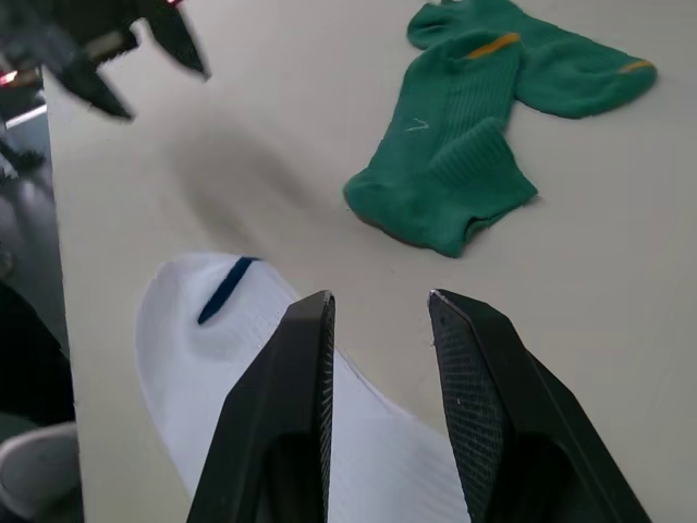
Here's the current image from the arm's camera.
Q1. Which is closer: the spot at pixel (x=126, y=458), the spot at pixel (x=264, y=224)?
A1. the spot at pixel (x=126, y=458)

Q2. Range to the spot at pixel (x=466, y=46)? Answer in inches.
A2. 13 inches

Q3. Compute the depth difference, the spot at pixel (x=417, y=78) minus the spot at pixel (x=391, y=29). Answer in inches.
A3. -3 inches

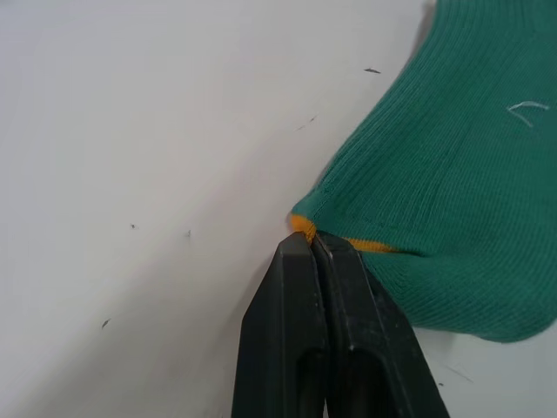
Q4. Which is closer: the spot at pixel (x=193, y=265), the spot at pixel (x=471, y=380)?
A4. the spot at pixel (x=471, y=380)

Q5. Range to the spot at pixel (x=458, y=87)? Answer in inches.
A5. 5 inches

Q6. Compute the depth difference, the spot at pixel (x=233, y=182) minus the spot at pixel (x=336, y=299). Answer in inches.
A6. 2 inches

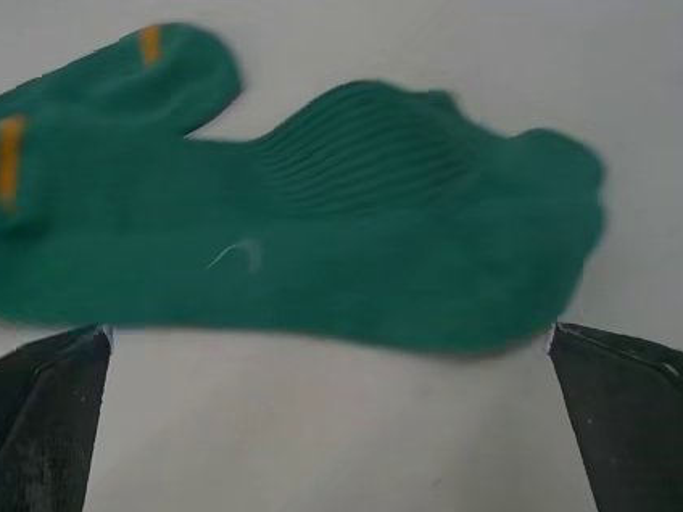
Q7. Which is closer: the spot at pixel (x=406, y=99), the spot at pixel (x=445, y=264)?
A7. the spot at pixel (x=445, y=264)

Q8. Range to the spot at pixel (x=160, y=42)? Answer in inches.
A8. 11 inches

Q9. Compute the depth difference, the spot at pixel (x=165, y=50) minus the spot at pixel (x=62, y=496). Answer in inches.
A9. 8 inches

